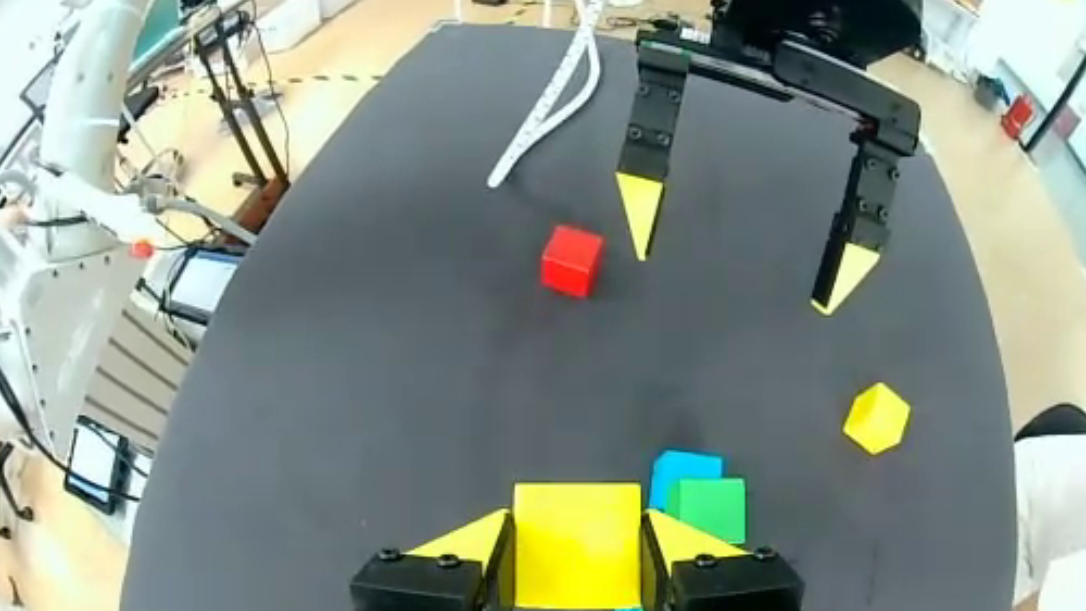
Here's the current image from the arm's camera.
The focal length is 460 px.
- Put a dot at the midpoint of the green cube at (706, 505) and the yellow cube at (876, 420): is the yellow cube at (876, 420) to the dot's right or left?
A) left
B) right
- B
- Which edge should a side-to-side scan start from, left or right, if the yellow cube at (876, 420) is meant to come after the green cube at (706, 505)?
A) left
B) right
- A
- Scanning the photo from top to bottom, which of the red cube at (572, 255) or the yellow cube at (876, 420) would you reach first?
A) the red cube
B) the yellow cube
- A
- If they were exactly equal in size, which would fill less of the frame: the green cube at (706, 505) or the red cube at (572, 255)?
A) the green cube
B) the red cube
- B
